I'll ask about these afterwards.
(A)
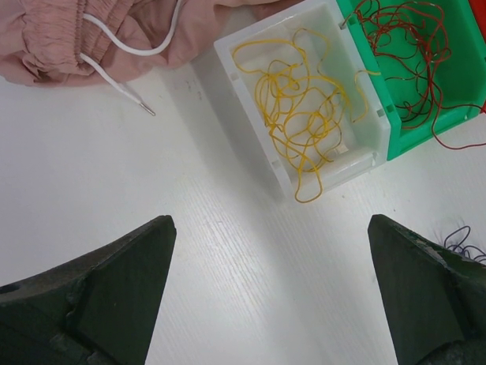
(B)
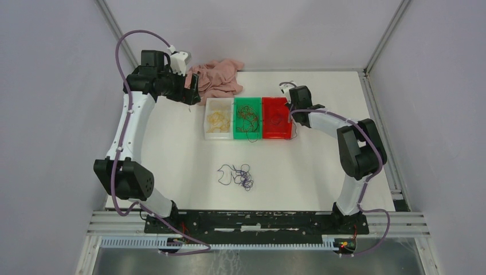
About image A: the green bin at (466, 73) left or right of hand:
Right
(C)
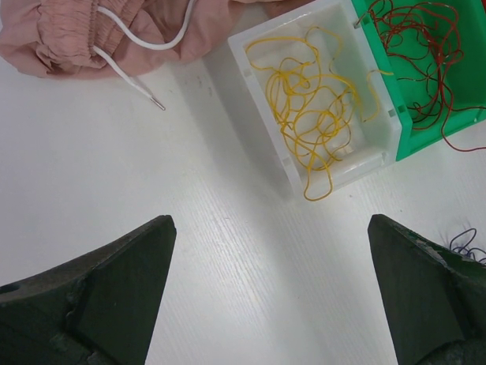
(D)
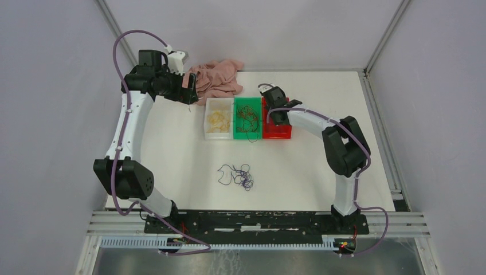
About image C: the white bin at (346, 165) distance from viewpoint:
36.3 cm
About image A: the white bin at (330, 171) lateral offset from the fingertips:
6.2 cm right
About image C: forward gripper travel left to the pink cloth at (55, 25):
20.9 cm
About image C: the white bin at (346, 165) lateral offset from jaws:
7.8 cm right
